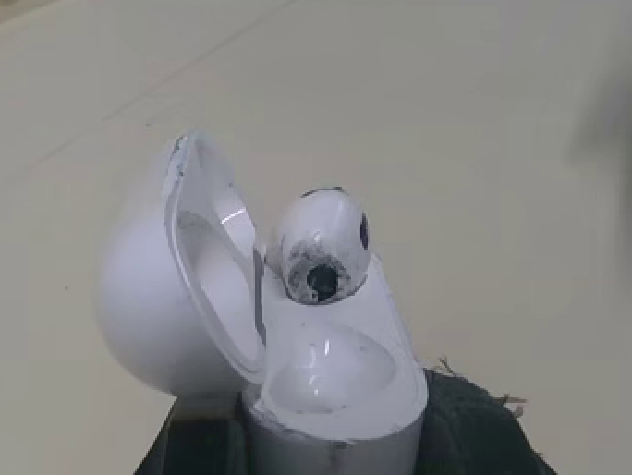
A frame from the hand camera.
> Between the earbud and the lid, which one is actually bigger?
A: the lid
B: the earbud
A
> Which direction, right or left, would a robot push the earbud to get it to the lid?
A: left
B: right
A
